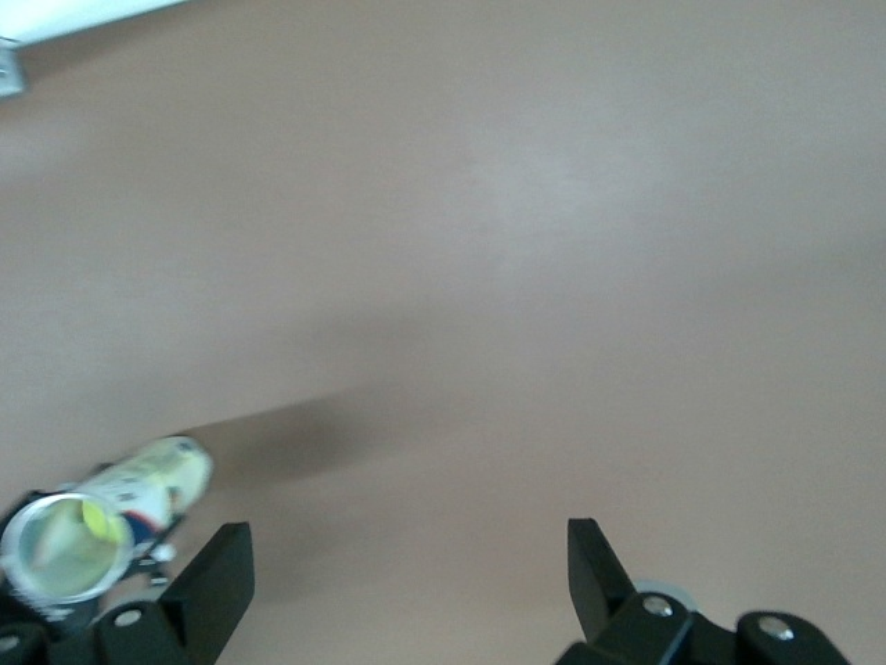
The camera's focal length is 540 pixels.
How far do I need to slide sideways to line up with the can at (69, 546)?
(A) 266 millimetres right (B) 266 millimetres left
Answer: B
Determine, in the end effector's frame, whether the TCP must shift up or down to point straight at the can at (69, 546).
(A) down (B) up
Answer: A
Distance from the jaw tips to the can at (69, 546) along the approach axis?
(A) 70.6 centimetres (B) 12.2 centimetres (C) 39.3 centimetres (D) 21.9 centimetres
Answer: D
